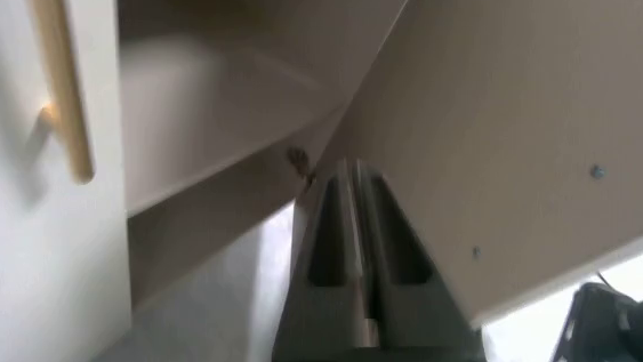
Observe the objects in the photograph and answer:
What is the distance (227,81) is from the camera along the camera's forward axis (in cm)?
54.5

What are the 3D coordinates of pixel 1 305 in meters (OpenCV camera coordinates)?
(-0.270, 0.105, 0.310)

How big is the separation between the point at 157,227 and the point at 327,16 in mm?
450

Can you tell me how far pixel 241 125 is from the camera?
1.636 ft

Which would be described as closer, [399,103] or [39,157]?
[39,157]

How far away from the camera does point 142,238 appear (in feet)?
2.056

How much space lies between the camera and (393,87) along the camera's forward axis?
52.1cm

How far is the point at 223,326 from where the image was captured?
70.6 centimetres

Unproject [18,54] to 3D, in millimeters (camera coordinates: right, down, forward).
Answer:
(-142, -59, 176)

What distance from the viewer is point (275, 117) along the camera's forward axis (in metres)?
0.534

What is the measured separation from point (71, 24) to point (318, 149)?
52.1cm

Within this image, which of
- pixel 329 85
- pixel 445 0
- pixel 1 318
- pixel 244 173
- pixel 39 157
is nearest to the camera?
pixel 39 157

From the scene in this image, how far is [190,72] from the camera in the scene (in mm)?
531

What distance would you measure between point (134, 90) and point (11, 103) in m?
0.306

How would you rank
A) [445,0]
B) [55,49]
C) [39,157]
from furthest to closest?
[445,0] > [39,157] > [55,49]

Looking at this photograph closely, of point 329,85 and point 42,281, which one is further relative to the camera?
point 329,85

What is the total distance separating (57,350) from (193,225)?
27.2cm

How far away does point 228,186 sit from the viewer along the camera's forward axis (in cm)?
76.8

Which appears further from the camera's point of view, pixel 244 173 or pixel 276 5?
pixel 244 173

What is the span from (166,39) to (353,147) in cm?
32.6

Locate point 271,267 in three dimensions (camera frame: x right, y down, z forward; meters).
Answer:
(-0.110, 0.191, 0.816)

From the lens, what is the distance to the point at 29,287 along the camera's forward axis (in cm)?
32.0

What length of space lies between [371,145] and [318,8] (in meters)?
0.229
